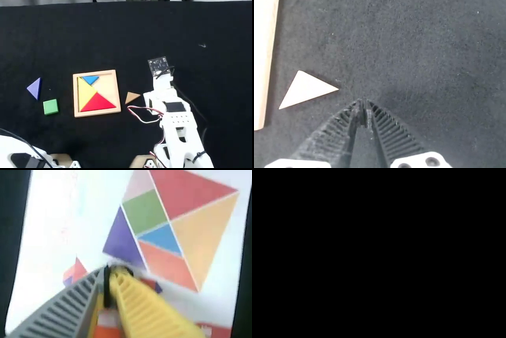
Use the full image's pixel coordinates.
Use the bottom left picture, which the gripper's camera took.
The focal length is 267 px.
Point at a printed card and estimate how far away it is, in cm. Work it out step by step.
Pixel: (57, 212)
Edge pixels: (23, 232), (241, 256)
Size in the image = sqrt((241 - 23)^2 + (256 - 232)^2) = 219 px
True size: about 12.1 cm
Depth = focal length * true size / size in the image = 267 * 12.1 / 219 = 14.8 cm
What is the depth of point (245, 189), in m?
0.14
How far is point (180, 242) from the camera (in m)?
0.14
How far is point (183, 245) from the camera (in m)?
0.14
